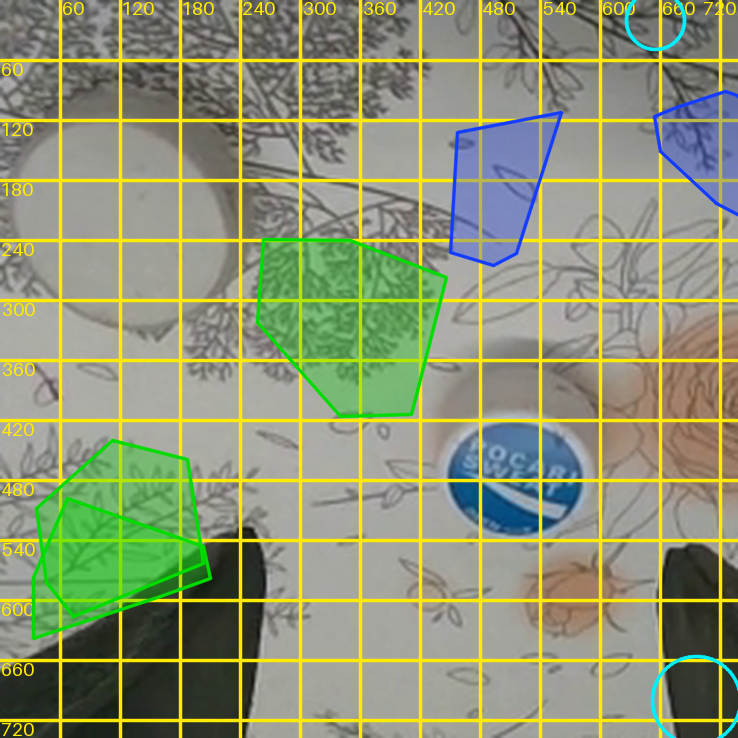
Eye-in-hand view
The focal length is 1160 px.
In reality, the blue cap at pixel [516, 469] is 2.5 centimeters wide.
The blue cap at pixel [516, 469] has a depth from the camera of 20.6 centimeters.
